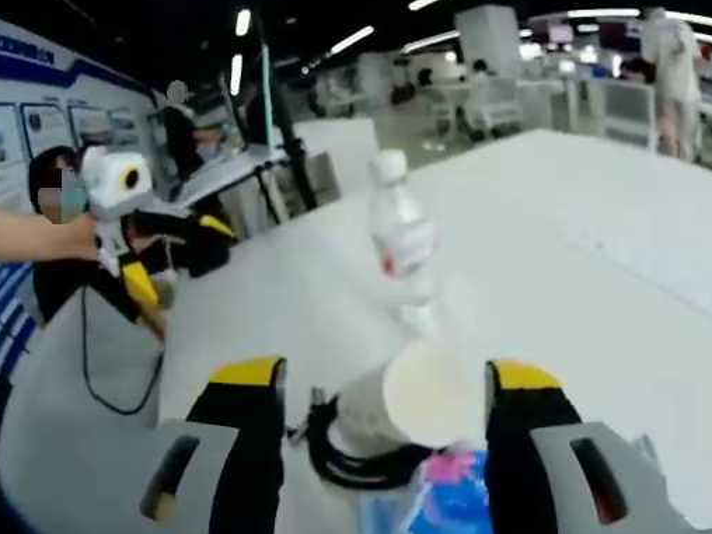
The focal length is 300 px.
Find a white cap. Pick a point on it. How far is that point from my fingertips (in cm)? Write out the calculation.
Where the fingertips would meet: pixel (404, 352), depth ≈ 12.8 cm
White cap: pixel (388, 166), depth ≈ 24.3 cm
Ahead = object depth − fingertip depth = 24.3 − 12.8 = 11.5 cm
Right of the fingertips ≈ -0.4 cm
Down from the fingertips ≈ -10.9 cm
Distance = √(ahead² + right² + down²) = √(11.5² + (-0.4)² + (-10.9)²) = 15.8 cm
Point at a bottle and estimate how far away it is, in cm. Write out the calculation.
Position in the image: (404, 233)
Edge pixels: (378, 250), (434, 234)
Size in pixels = √((434 − 378)² + (250 − 234)²) = 58 px
True size ≈ 5.3 cm
Depth = focal length × true size / size in pixels = 300 × 5.3 / 58 = 27.4 cm
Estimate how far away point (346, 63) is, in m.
4.502
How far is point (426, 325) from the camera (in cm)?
30.0
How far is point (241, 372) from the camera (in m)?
0.087
